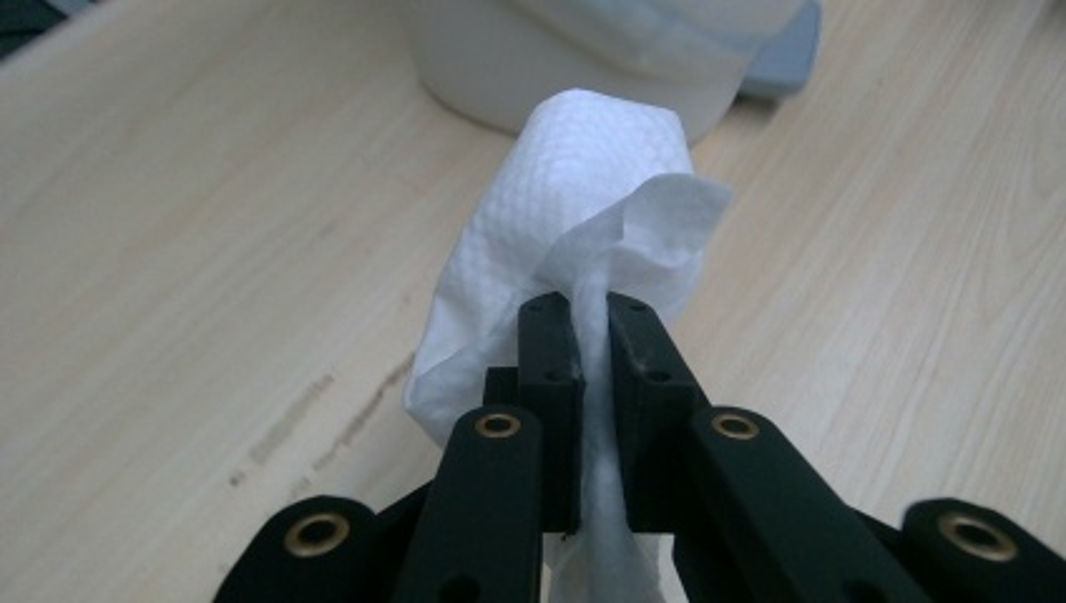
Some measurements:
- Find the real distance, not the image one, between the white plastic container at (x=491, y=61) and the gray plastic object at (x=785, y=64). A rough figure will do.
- Approx. 6 inches.
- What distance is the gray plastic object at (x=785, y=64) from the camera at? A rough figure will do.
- Approx. 11 inches.
